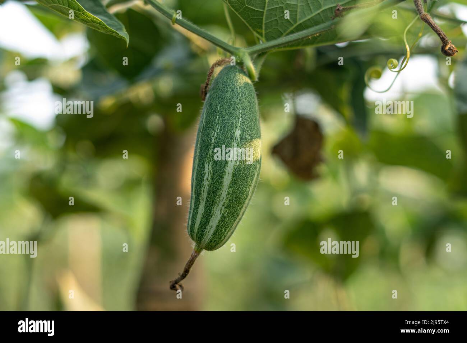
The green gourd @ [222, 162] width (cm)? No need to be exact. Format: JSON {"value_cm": 3}
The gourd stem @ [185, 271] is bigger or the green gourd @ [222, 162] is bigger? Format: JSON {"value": "green gourd"}
